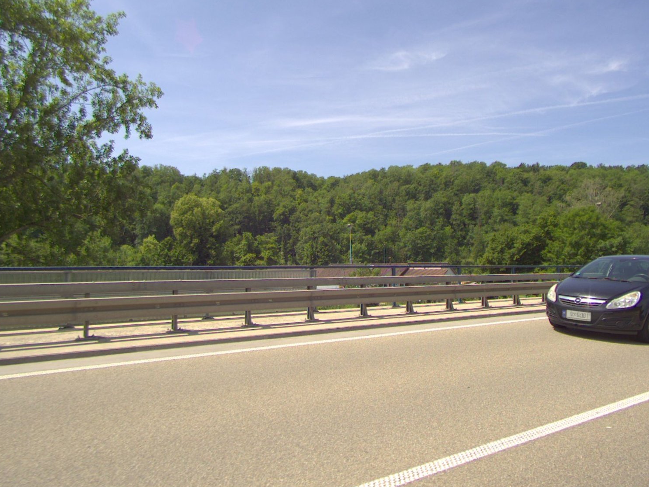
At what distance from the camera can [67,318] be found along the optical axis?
22.8ft

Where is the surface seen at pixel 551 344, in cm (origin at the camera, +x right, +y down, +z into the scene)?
(348, 149, 685)

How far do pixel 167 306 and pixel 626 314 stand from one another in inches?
322

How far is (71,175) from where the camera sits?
64.7 feet

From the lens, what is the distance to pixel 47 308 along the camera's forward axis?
571 centimetres

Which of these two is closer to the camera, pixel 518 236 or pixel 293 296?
pixel 293 296

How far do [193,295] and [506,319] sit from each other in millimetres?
6202

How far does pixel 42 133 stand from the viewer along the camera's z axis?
813 inches

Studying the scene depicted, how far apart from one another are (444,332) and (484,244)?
76275 millimetres

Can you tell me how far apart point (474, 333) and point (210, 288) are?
4.88 meters

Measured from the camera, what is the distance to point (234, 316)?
793 centimetres

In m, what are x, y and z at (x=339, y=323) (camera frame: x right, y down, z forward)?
(0.25, 1.40, 7.84)

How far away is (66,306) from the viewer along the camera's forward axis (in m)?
5.91

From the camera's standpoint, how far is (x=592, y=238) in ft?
162

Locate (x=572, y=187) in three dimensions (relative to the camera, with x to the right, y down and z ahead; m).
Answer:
(38.64, -8.48, 70.16)

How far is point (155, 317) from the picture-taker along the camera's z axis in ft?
24.8

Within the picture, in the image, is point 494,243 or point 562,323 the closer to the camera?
point 562,323

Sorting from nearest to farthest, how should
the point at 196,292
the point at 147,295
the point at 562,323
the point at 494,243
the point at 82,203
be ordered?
the point at 147,295
the point at 196,292
the point at 562,323
the point at 82,203
the point at 494,243

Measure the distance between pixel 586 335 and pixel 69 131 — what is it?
22.1 metres

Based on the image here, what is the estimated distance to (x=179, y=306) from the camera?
22.0 ft

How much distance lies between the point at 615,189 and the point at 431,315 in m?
75.8

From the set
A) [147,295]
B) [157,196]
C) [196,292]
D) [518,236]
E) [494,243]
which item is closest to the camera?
[147,295]

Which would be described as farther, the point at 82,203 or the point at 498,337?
the point at 82,203
